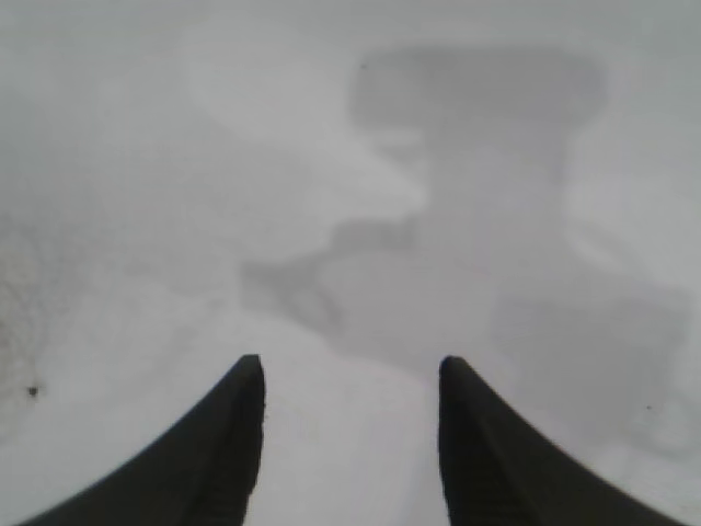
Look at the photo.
**Question:** Pick the nearer of pixel (380, 179) and pixel (231, 389).
**Answer:** Pixel (231, 389)

**Question:** how far is pixel (449, 98) from pixel (380, 179) in real life
**Answer:** 3.9cm

**Question:** Tell me the distance from the viewpoint to pixel (593, 181).
**Answer:** 20.6cm

**Question:** Is the separation between pixel (357, 220) and the camera under 50cm?
**Answer:** Yes

